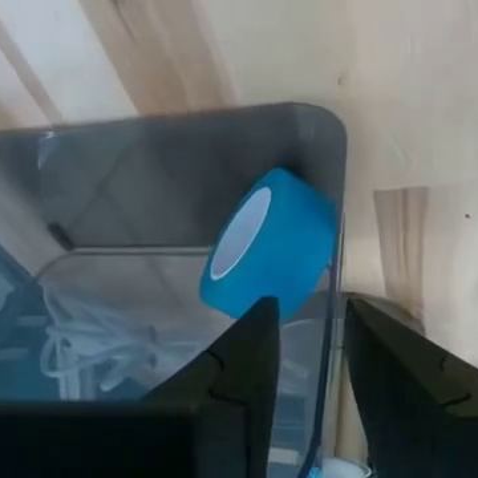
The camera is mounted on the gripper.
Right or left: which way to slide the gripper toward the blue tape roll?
Left.

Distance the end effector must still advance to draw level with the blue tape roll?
4.5 cm.

